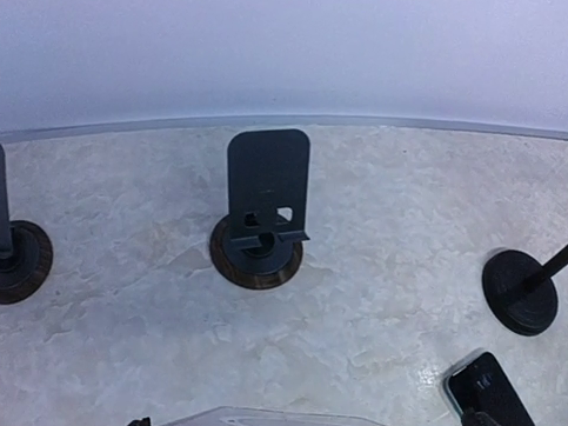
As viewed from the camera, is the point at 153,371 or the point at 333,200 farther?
the point at 333,200

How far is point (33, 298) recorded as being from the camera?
0.342 meters

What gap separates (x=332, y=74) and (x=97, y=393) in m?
0.465

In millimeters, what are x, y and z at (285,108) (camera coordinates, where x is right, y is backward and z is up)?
(1, -570, 145)

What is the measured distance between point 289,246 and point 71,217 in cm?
23.4

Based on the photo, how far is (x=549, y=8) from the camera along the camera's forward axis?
479 millimetres

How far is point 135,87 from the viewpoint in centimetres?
48.3

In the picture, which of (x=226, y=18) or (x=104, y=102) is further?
(x=104, y=102)

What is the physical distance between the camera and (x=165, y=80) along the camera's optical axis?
1.595 feet

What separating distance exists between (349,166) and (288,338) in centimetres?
24.1

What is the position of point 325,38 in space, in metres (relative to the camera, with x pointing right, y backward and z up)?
(0.049, -0.485, 0.218)

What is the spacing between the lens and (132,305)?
359 mm

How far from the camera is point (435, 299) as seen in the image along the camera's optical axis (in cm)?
41.9

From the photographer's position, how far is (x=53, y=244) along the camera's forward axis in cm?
37.9

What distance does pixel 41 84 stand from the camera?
0.437m

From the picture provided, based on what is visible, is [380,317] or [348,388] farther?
[380,317]

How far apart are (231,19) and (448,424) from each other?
483 millimetres
